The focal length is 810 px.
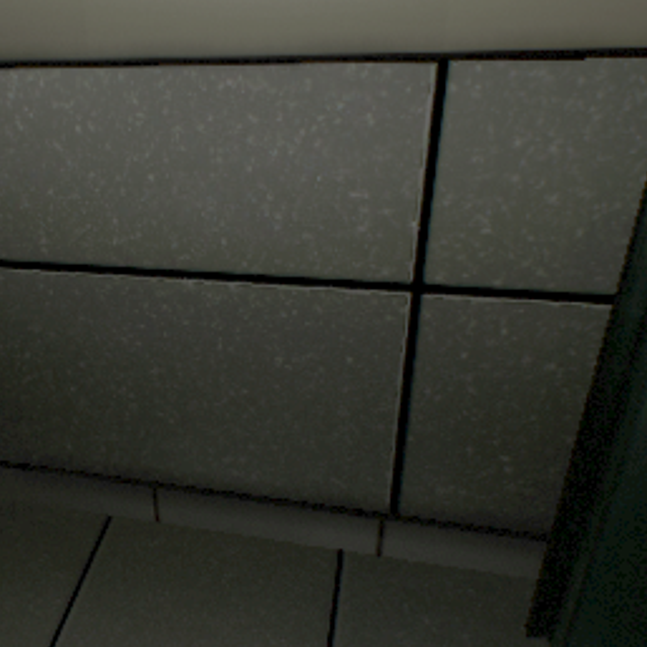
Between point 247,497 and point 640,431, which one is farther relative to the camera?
point 247,497

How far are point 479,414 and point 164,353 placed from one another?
0.57m

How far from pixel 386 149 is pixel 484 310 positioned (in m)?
0.32

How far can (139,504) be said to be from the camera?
5.54 ft

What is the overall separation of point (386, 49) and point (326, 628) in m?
1.00

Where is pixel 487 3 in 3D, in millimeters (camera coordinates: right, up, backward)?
(192, 404, -1129)

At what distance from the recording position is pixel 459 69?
122 cm

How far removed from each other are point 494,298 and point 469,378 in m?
0.16

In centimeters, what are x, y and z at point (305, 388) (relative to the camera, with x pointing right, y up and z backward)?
(-4, -12, -152)

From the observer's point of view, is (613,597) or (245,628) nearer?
(613,597)

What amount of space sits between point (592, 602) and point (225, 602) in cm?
63

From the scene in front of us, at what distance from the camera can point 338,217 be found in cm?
134

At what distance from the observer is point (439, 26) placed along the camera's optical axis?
3.76 feet

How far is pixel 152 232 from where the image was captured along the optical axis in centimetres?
138

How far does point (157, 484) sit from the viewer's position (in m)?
1.67

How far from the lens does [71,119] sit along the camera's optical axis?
1.29 metres

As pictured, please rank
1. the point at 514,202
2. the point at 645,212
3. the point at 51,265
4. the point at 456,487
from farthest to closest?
the point at 456,487 > the point at 51,265 > the point at 514,202 > the point at 645,212

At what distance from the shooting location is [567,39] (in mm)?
1146

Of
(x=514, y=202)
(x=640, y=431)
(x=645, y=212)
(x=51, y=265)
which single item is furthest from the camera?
(x=51, y=265)

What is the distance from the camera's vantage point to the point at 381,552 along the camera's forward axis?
168 cm

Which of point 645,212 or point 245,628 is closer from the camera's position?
point 645,212

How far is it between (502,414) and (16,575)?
39.0 inches

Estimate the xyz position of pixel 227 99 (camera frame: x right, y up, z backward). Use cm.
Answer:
(-16, 34, -126)
